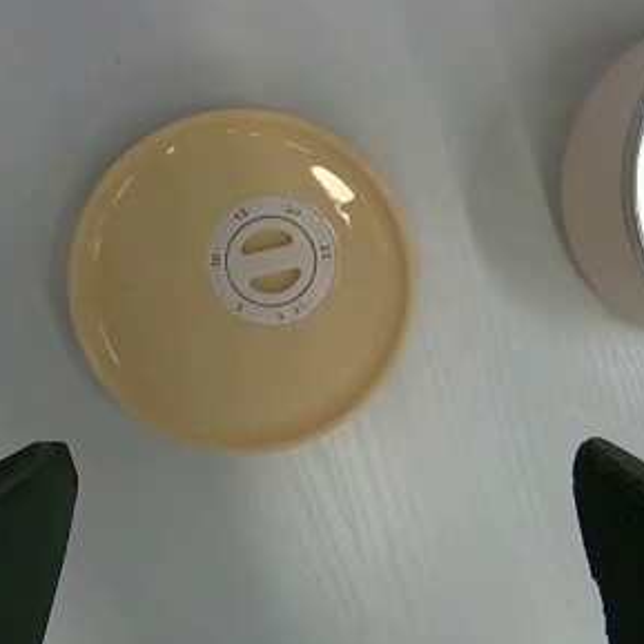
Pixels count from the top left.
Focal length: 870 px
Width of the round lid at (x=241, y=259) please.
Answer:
11 centimetres
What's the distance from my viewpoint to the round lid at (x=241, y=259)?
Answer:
29 centimetres
